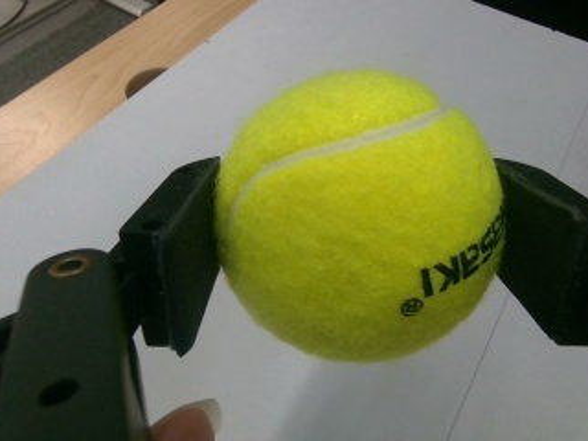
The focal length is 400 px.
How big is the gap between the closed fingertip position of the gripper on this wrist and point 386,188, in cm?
3.1

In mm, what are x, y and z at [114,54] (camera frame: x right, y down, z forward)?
(-164, -153, 380)

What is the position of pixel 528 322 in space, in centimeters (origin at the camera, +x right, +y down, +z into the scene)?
(13.1, 5.7, 21.2)

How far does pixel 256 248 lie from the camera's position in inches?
3.46

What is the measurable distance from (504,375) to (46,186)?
0.300 meters

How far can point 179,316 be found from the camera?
84 mm

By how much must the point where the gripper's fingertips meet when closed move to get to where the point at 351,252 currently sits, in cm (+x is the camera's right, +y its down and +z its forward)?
(-0.3, 1.1, -2.8)

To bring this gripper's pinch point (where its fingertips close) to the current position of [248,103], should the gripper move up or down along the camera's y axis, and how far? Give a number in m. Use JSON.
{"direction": "up", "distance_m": 0.084}

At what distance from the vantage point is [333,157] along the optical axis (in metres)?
0.079

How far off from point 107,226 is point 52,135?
128 millimetres

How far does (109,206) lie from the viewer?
263 millimetres

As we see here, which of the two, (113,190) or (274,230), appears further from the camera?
(113,190)

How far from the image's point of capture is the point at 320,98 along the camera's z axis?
8.5 centimetres

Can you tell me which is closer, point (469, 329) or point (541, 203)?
point (541, 203)

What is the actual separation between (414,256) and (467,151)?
26 mm

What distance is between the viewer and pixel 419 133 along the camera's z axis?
3.14 inches

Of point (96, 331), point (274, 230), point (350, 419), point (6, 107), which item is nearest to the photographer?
point (96, 331)

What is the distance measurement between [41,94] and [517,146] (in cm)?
38.7

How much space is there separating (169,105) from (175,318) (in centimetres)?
25.9

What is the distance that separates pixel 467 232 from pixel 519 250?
0.024 metres

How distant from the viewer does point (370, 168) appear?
7.7 centimetres

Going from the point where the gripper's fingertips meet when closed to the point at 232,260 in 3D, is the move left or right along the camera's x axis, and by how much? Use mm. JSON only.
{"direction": "left", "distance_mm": 28}

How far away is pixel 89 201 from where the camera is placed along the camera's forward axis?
0.872 ft

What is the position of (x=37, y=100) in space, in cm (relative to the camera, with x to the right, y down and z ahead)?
(-21.3, -10.1, 35.1)

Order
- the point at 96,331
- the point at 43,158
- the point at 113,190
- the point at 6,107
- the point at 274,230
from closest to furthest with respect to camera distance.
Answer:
the point at 96,331
the point at 274,230
the point at 113,190
the point at 43,158
the point at 6,107

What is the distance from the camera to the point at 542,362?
0.659 ft

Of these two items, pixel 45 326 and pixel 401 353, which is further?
pixel 401 353
